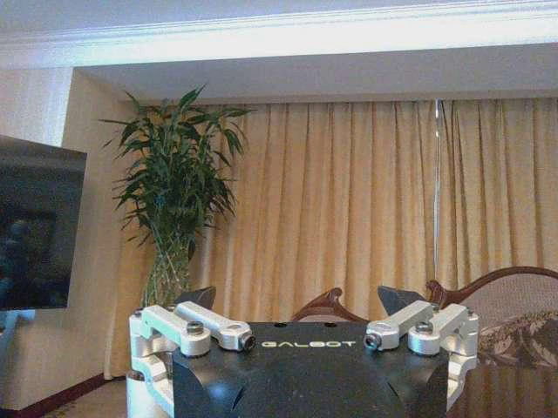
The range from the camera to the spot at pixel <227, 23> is 2.1 m.
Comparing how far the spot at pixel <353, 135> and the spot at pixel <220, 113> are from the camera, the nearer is the spot at pixel <220, 113>.
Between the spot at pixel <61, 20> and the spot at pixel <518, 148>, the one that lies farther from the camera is the spot at pixel <518, 148>.
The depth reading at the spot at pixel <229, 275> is 2.7 m.
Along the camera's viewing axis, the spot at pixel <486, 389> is 0.7 m out.
